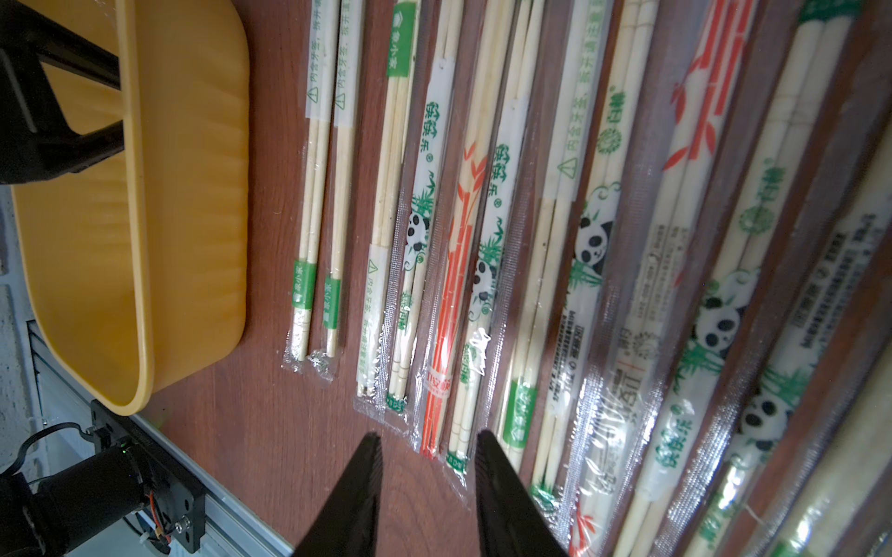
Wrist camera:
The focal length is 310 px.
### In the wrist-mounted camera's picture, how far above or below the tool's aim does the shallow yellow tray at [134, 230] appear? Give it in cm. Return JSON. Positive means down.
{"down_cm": -4.3}

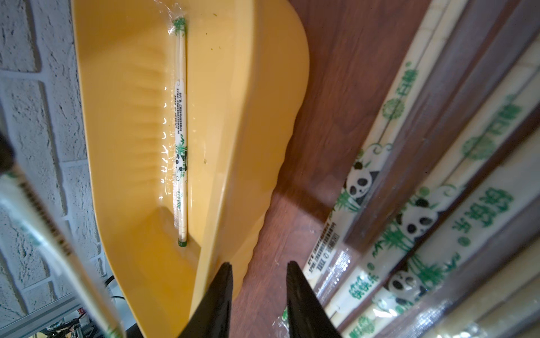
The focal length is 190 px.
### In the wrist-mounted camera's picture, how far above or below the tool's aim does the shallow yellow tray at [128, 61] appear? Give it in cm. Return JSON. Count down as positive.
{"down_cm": -9.1}

